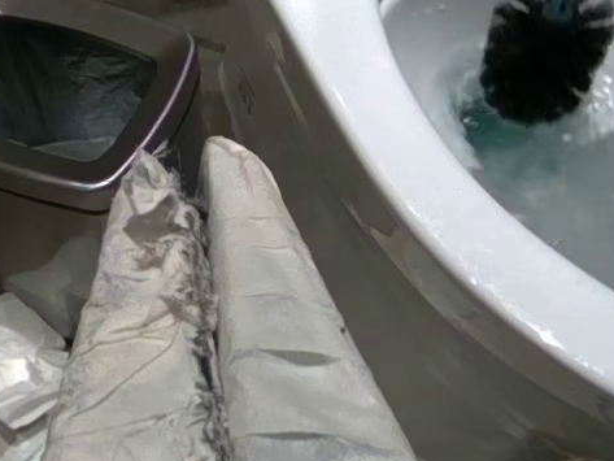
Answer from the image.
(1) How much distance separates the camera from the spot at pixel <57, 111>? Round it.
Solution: 73 centimeters
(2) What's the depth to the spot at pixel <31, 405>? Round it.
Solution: 71 centimeters
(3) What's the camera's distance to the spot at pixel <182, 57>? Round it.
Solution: 64 centimeters
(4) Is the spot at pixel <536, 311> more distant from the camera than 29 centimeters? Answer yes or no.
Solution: yes
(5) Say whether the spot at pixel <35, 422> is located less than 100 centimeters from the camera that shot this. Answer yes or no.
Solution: yes
